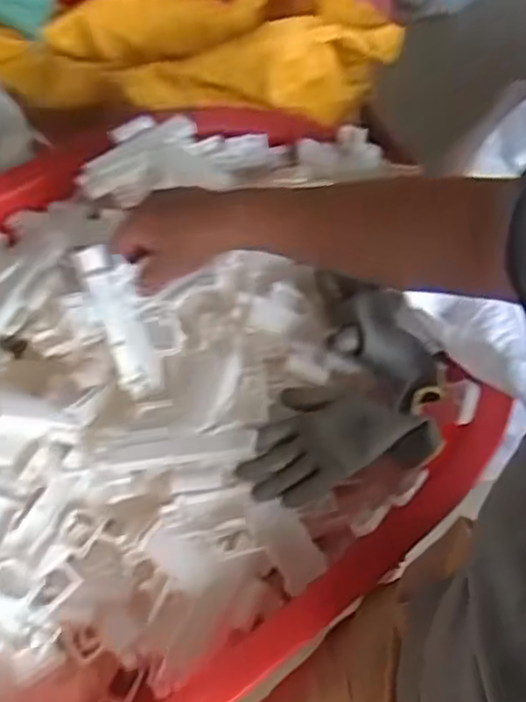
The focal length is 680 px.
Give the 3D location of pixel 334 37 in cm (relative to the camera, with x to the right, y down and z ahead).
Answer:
(8.6, -35.0, 82.6)

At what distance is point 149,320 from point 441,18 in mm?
1402

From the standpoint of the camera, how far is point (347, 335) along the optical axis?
645 millimetres

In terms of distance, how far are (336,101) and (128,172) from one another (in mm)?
283

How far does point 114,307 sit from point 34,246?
0.218m

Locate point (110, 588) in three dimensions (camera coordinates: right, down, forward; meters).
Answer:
(-0.143, 0.225, 0.631)

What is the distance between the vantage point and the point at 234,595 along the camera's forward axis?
60.9cm

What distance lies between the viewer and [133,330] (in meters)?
0.632

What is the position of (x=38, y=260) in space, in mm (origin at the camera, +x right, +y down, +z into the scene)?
(-223, -86, 729)

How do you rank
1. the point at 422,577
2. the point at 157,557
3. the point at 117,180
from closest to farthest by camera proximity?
the point at 422,577
the point at 157,557
the point at 117,180

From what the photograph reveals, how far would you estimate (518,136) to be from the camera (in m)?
0.674

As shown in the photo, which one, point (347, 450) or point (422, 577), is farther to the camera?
point (347, 450)

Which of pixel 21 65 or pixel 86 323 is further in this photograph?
pixel 21 65

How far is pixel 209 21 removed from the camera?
3.402 feet

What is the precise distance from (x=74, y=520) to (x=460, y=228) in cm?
44.2

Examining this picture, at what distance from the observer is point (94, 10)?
0.938m

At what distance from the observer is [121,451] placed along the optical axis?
24.49 inches

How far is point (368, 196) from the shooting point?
52.3 cm

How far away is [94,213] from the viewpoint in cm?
78.8

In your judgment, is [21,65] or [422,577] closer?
[422,577]

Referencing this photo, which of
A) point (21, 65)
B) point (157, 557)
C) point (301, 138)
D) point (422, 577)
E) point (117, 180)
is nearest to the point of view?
point (422, 577)

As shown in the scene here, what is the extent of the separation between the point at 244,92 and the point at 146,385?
0.385m

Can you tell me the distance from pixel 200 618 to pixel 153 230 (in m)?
0.338
